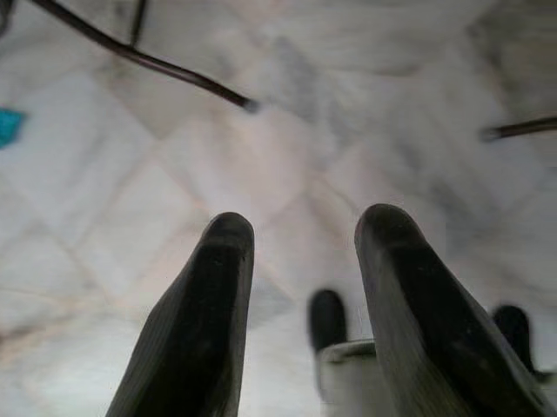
real distance the spot at (280, 358) to the spot at (69, 53): 0.803 m
greater camera distance (the spot at (520, 54), the spot at (265, 363)): The spot at (520, 54)
the spot at (30, 122) camera depth: 0.795 m
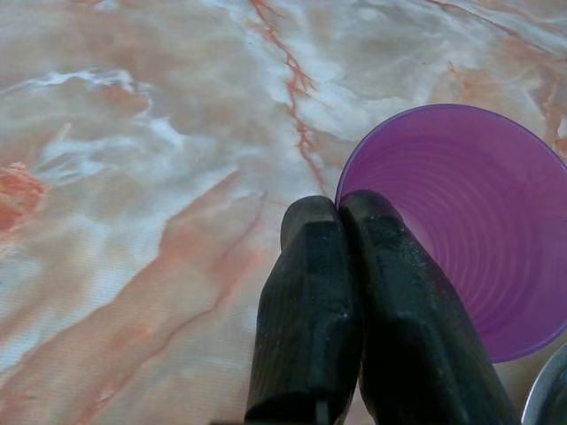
real distance the spot at (65, 80) to the purple cup at (461, 213): 0.247 m
greater camera distance (the spot at (326, 126), the purple cup at (461, 213)): The spot at (326, 126)
the spot at (103, 138) camera depth: 0.210 m
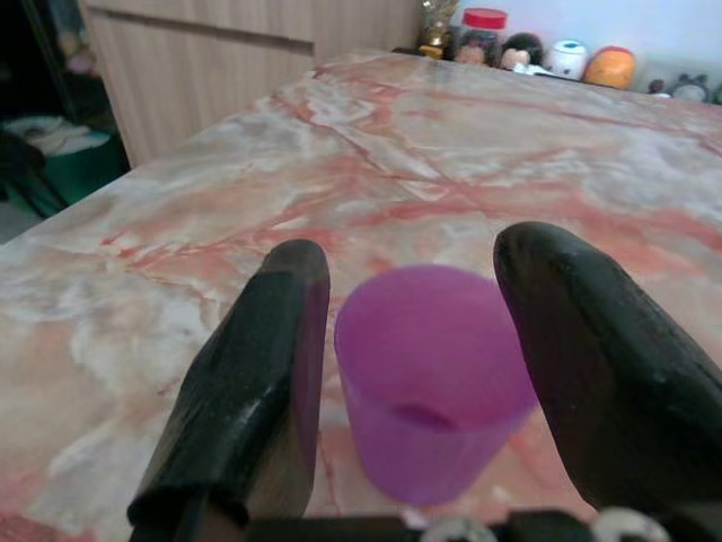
real distance the spot at (378, 25) to the spot at (579, 71): 0.506 m
greater camera distance (the spot at (381, 97), the spot at (239, 316)): The spot at (381, 97)
the spot at (378, 25) camera depth: 0.959 m
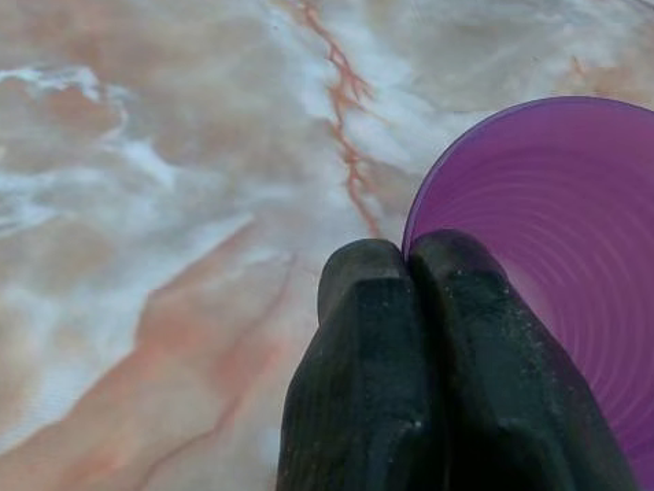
real distance the spot at (346, 39) to the purple cup at (609, 292): 0.210 m
greater camera distance (the spot at (401, 258), the purple cup at (609, 292)): The purple cup at (609, 292)
the spot at (577, 264) camera depth: 0.149 m
